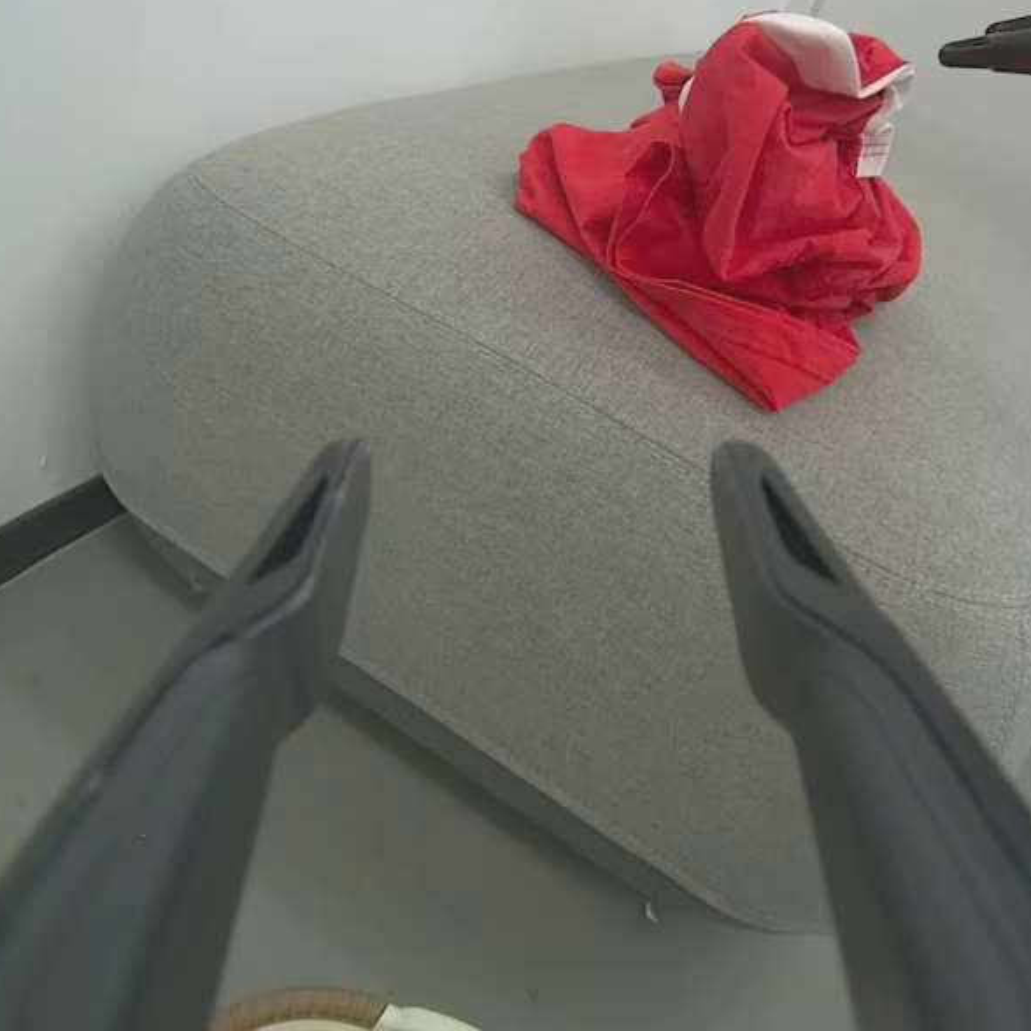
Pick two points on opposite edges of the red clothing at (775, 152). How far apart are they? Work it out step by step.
Actual size ~ 17.1 cm
Edges: (643, 309), (872, 39)
Size in the image = sqrt((872 - 643)**2 + (309 - 39)**2) = 354 px
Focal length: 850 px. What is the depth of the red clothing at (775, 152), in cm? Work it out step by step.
Depth = focal length * actual size / size in the image = 850 * 17.1 / 354 = 41.1 cm
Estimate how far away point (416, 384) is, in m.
0.42
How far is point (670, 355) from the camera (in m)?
0.42
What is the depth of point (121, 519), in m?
0.67
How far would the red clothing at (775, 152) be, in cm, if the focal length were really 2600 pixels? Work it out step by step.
Depth = focal length * actual size / size in the image = 2600 * 17.1 / 354 = 125.6 cm
